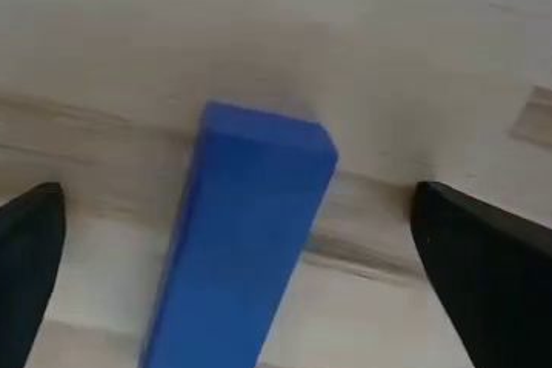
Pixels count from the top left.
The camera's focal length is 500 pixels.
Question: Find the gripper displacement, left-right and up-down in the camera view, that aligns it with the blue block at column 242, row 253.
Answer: Aiming the tool tip at the blue block at column 242, row 253 without moving forward requires 0.3 centimetres left and 0.3 centimetres down.

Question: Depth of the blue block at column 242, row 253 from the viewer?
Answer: The depth of the blue block at column 242, row 253 is 9.8 centimetres.

